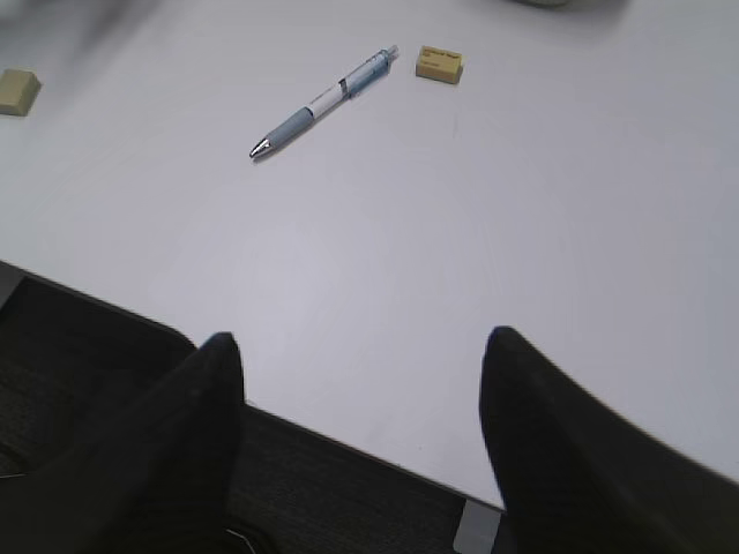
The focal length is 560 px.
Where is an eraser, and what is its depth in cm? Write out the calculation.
Position in the image: (19, 85)
Opposite edges: (20, 70), (20, 115)
Size in pixels = 115 - 70 = 45 px
Actual size ≈ 3.4 cm
Distance = focal length · actual size / size in pixels = 560 · 3.4 / 45 = 42.3 cm
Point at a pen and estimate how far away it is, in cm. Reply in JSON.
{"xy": [375, 66], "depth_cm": 42.6}
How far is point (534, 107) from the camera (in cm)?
42.2
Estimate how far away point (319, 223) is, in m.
0.372
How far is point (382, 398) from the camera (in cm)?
32.2
